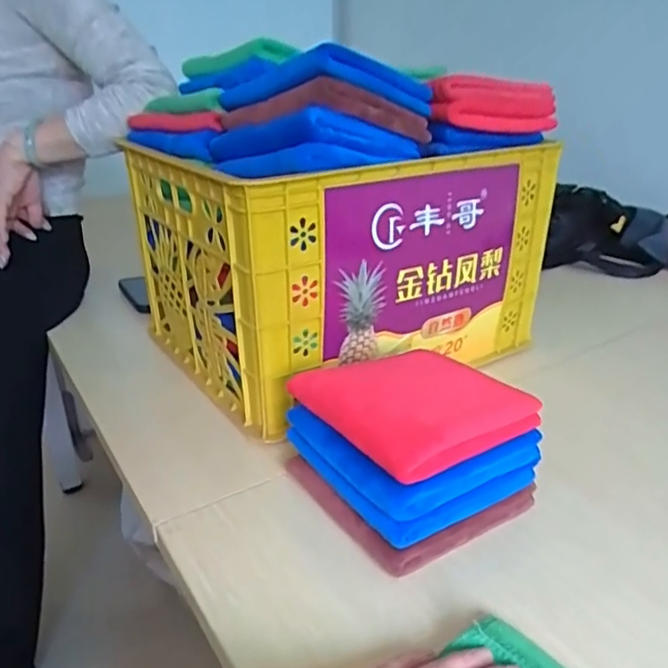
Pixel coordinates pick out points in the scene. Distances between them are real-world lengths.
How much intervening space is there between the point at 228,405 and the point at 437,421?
13.79 inches

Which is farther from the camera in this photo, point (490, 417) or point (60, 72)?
point (60, 72)

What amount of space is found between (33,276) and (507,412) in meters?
0.94

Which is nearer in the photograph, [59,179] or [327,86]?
[327,86]

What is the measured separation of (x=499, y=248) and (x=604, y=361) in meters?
0.28

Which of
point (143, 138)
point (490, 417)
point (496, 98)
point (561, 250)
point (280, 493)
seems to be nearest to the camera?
point (490, 417)

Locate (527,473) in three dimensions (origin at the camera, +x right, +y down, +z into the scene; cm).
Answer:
(17.7, 12.8, 55.2)

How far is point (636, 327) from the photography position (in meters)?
1.04

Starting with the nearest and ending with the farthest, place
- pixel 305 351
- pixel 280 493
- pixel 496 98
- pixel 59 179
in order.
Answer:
pixel 280 493 → pixel 305 351 → pixel 496 98 → pixel 59 179

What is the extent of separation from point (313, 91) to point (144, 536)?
1.23 meters

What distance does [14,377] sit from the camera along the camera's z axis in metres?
1.28

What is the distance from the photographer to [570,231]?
1482 mm

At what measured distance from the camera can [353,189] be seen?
25.17 inches

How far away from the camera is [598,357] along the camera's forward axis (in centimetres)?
93.1

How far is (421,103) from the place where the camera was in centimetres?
72.5

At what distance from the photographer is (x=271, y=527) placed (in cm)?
53.2

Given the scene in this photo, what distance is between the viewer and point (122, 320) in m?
1.07

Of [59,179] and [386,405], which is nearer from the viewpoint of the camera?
[386,405]

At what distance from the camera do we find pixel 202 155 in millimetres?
814

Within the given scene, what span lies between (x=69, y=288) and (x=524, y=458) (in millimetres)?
966

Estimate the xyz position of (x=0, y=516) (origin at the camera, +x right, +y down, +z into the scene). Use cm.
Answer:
(-78.3, 42.9, 141.3)

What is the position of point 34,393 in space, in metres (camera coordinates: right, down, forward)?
(-0.651, 0.130, 1.307)

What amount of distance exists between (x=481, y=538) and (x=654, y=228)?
1.14 m
